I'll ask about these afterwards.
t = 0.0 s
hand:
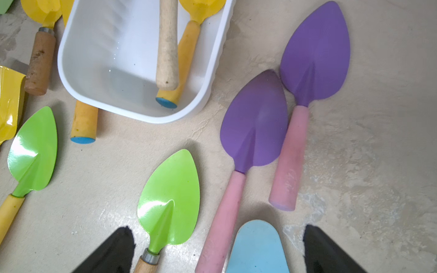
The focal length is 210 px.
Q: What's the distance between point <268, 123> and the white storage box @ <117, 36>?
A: I get 9.0 inches.
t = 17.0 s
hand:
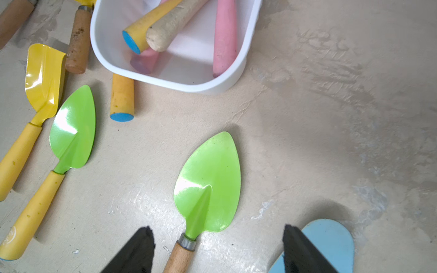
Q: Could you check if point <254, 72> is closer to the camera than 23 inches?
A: yes
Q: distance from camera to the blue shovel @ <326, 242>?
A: 7.8 inches from the camera.
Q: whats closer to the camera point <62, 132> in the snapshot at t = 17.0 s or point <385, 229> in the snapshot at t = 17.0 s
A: Point <385, 229> in the snapshot at t = 17.0 s sits closer.
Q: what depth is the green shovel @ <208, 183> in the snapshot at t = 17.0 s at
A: 9.3 inches, roughly.
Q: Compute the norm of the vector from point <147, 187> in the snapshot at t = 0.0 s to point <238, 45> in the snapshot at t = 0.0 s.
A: Just about 7.8 inches.
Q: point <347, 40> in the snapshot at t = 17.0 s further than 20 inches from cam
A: no
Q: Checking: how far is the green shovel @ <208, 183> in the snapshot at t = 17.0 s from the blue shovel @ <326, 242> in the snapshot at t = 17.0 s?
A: That's roughly 4.9 inches.
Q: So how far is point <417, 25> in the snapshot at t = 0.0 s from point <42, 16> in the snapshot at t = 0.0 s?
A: Approximately 19.4 inches.
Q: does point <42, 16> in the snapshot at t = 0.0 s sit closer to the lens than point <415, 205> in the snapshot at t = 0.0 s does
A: no
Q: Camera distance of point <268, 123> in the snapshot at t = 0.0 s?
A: 9.6 inches or so.
